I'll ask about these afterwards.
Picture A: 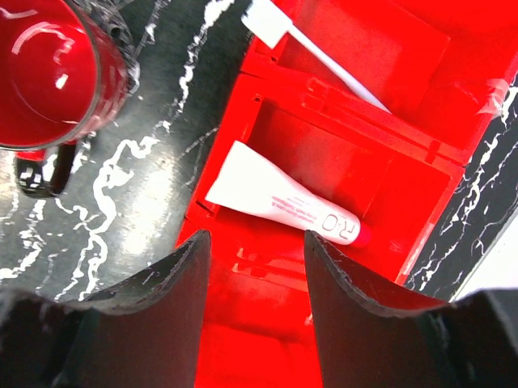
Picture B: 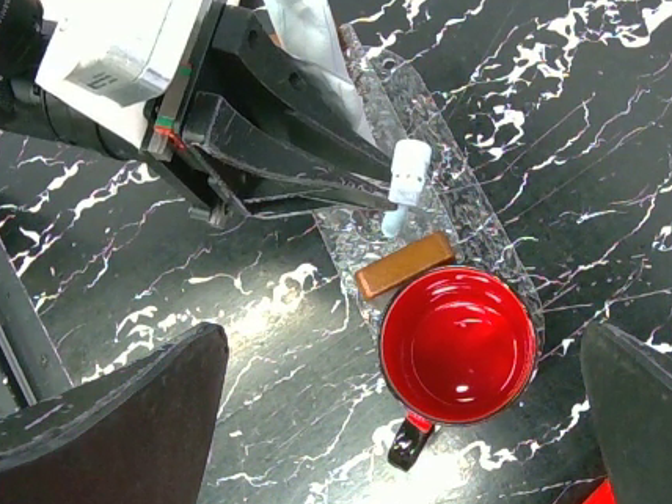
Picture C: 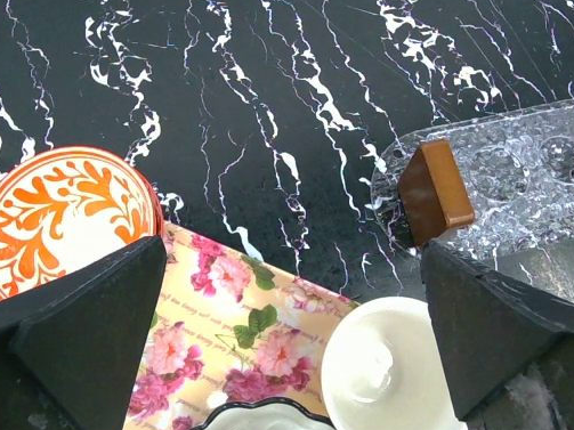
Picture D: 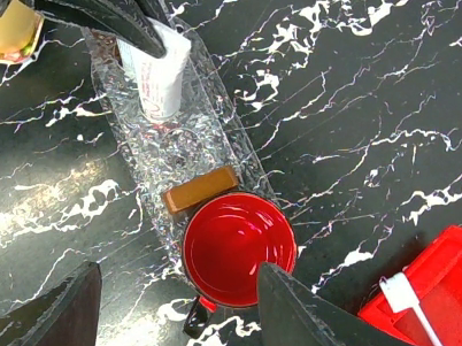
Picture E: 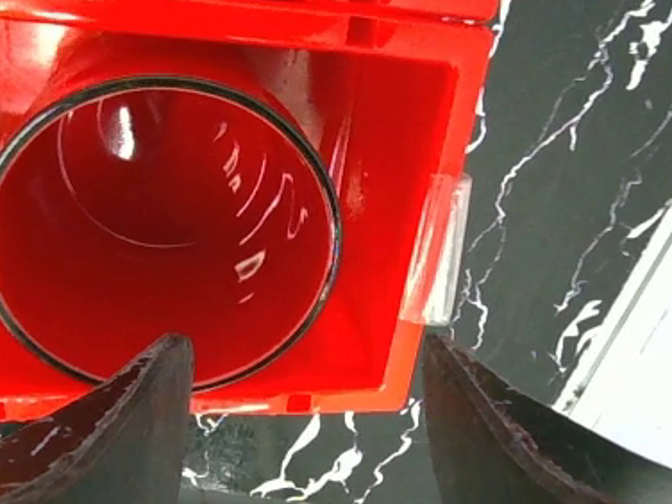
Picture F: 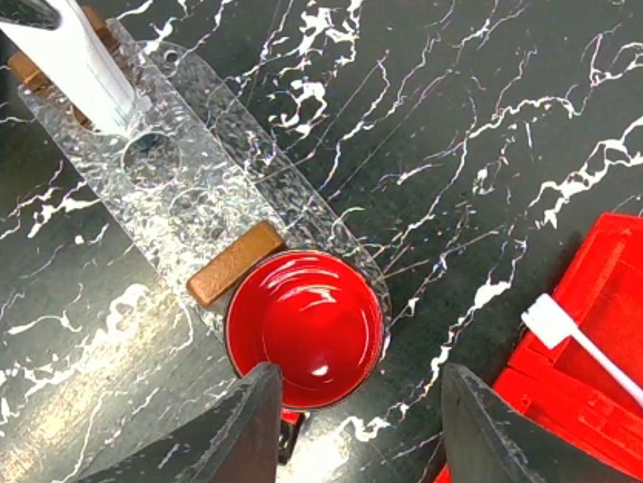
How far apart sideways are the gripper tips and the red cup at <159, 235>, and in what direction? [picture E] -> left 55 millimeters
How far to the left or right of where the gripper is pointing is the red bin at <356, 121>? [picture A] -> right 65 millimeters
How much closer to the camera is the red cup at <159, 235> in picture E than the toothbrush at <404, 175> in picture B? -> 59 millimeters
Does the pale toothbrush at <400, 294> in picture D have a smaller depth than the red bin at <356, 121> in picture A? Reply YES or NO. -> NO
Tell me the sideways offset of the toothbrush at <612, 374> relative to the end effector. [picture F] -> right 154 millimeters
